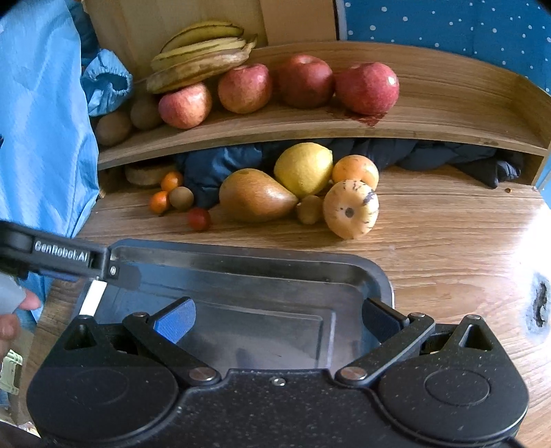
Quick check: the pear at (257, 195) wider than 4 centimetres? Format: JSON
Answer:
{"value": true}
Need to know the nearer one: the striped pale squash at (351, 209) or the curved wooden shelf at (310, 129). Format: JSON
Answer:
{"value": "striped pale squash"}
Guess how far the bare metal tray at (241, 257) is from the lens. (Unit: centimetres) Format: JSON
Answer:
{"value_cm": 22.0}
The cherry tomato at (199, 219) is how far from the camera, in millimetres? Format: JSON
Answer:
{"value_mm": 255}
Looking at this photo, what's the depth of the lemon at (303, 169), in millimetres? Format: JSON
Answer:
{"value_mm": 236}
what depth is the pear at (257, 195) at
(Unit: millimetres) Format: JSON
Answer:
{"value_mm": 224}
